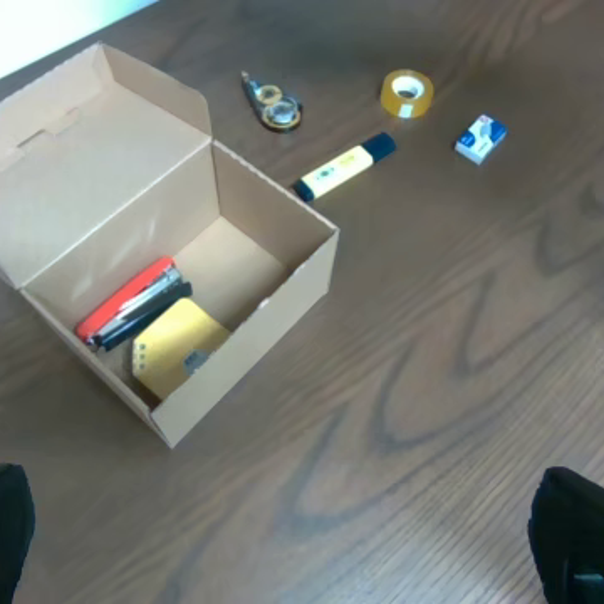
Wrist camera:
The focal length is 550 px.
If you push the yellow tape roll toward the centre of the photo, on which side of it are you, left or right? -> Right
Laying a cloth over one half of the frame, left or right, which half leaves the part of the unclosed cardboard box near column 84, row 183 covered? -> Left
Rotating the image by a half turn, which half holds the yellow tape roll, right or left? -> Left
